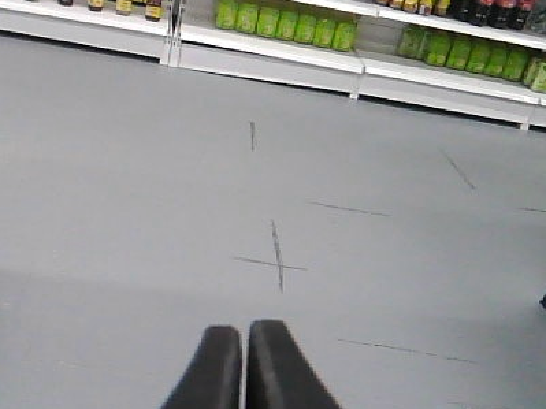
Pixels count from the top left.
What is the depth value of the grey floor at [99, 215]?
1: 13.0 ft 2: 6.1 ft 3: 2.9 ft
2
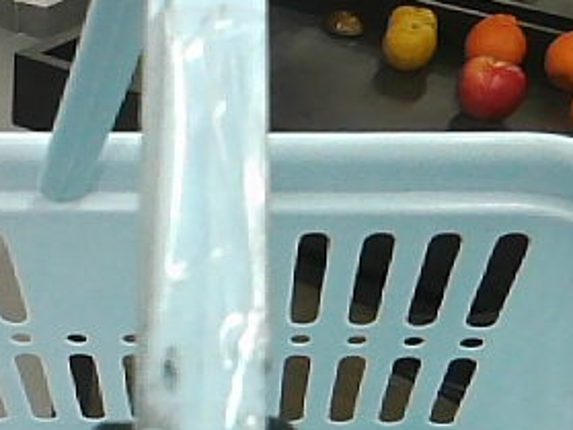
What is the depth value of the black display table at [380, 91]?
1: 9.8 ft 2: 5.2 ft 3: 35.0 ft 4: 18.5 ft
2
